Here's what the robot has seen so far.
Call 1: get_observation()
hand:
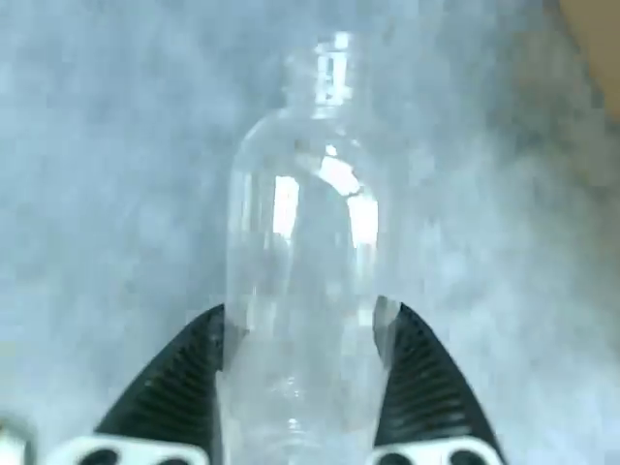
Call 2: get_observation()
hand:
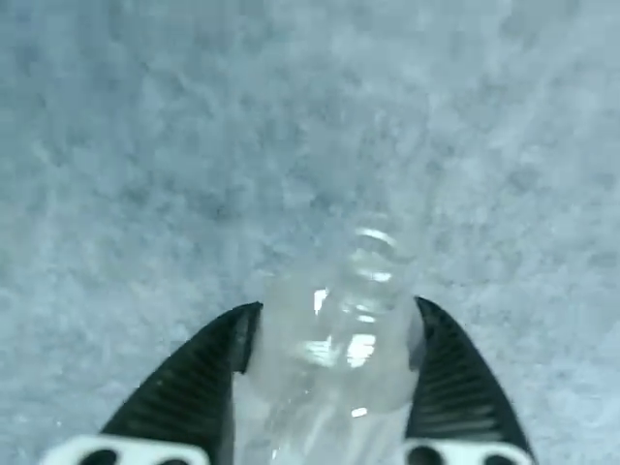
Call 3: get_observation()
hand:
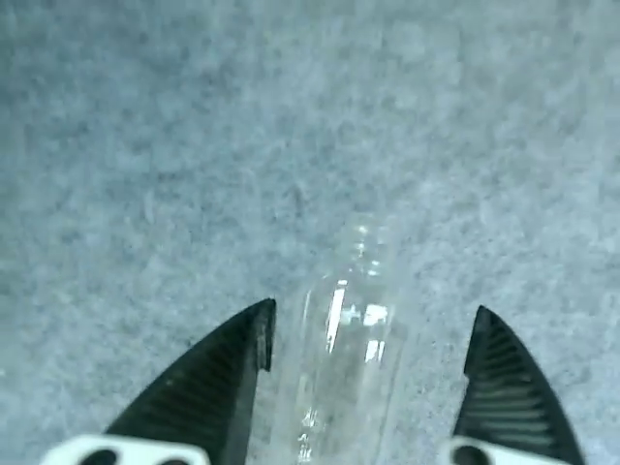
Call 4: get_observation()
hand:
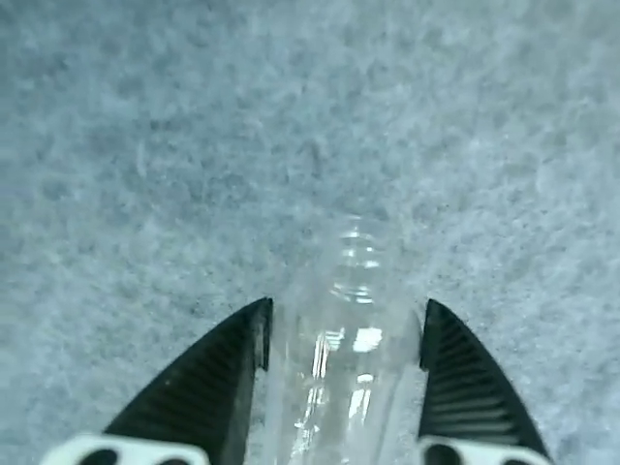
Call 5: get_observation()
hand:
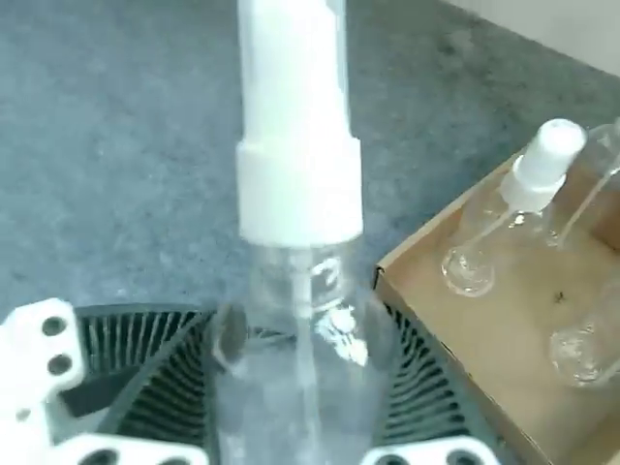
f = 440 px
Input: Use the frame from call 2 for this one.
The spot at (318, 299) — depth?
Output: 126 mm
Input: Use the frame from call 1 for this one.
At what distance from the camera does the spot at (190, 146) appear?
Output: 117 mm
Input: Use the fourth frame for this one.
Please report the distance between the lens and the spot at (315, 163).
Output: 128 mm
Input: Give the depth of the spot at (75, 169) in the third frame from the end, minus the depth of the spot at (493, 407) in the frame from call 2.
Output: 60 mm
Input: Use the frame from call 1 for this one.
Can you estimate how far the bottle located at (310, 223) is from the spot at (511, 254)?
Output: 58 mm
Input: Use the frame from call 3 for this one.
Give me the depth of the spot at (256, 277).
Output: 159 mm
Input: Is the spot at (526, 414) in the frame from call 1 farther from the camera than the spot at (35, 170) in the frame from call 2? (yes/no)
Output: yes
